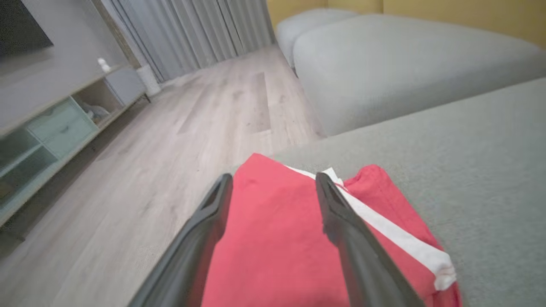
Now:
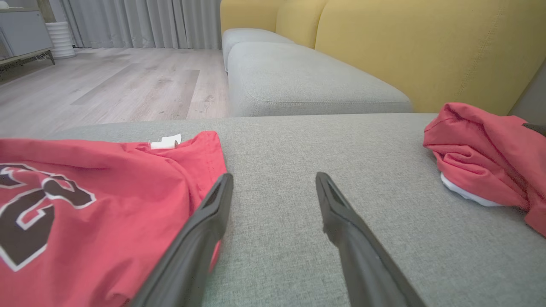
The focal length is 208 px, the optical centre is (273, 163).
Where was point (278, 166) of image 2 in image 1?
[454, 191]
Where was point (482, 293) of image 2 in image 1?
out of view
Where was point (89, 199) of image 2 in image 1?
hidden
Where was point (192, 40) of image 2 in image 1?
[246, 43]
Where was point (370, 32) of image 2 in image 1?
out of view
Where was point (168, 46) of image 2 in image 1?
[228, 57]
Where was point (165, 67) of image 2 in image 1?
[233, 78]
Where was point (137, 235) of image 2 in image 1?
hidden
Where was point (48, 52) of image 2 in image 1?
[144, 94]
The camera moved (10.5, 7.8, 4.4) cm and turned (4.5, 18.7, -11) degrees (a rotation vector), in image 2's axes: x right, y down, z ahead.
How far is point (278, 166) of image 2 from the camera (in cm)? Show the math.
Match in image 1: (454, 191)
Lens distortion: too large to triangulate
Depth ≈ 23.3 cm
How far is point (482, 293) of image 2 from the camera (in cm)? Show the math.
Match in image 1: out of view, so can't triangulate
Depth ≈ 13.7 cm
